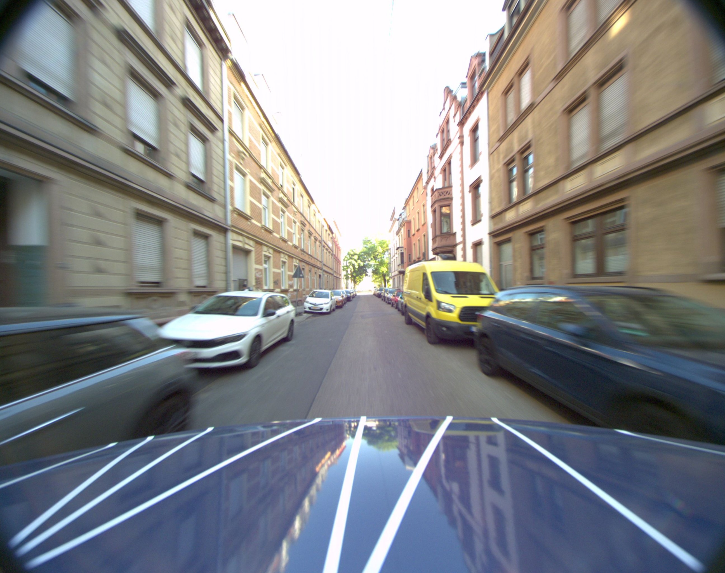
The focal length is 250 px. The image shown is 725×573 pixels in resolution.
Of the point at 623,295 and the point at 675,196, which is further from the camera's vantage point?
the point at 623,295

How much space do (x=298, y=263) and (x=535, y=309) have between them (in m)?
19.9

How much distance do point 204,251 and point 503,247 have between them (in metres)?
12.9

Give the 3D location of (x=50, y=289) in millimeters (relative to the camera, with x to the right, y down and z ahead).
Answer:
(-5654, -5, 4594)

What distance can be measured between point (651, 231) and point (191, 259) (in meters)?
12.5

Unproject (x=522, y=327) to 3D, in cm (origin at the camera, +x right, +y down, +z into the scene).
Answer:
(229, 55, 366)

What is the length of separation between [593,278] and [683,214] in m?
2.61

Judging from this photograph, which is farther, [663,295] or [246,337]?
[663,295]

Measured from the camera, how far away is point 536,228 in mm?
9391

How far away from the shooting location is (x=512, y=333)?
12.0 ft

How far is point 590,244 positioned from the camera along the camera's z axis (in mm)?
7421

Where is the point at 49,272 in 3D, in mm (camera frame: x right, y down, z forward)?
(-5673, -303, 4600)

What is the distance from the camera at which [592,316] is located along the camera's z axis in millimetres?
2695

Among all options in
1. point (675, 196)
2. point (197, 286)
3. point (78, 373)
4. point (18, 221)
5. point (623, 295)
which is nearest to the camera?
point (78, 373)

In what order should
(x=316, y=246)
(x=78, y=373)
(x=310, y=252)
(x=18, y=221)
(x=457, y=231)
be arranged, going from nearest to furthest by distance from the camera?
(x=78, y=373) → (x=18, y=221) → (x=457, y=231) → (x=310, y=252) → (x=316, y=246)

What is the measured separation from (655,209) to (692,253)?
46.8 inches

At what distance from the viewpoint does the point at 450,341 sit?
599 centimetres

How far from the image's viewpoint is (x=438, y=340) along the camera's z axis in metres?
6.23

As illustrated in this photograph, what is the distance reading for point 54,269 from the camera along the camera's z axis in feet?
15.2

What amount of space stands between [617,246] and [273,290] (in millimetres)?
15310

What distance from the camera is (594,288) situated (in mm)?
7032

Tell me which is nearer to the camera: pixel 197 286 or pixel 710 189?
pixel 710 189

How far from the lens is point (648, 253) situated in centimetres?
571
